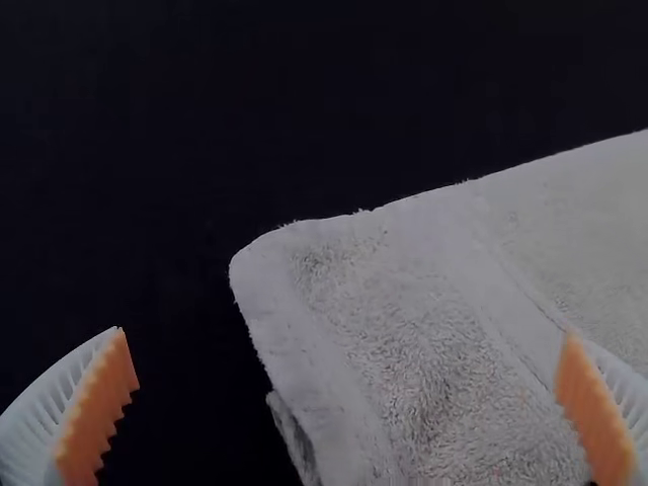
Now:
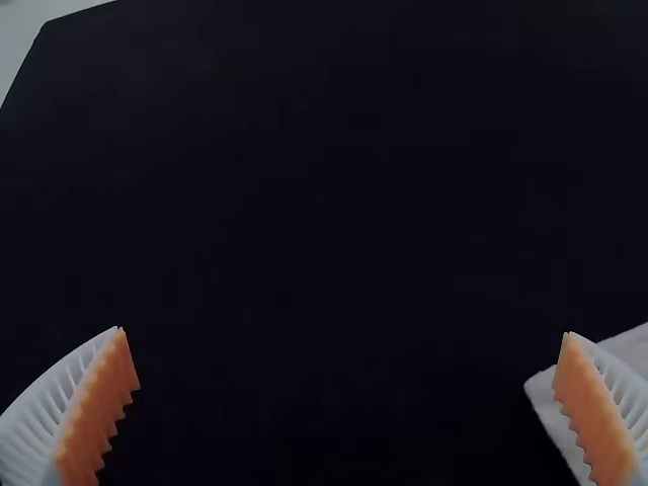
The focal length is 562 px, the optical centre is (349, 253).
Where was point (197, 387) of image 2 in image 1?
[67, 199]
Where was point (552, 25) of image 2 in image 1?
out of view
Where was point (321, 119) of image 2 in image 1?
out of view
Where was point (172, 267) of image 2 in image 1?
[55, 82]
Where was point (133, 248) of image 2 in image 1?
[19, 73]
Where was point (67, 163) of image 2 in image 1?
out of view
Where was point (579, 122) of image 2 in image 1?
out of view
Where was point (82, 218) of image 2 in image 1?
out of view
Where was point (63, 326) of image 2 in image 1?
out of view
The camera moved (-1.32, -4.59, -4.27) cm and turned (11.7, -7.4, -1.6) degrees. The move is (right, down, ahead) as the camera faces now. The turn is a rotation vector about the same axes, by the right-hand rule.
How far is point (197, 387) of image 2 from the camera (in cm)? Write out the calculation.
In image 1: (67, 199)
Lens distortion: too large to triangulate
Depth by eye: about 24.9 cm
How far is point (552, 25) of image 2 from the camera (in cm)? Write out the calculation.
In image 1: out of view, so can't triangulate
Depth by eye: about 52.7 cm
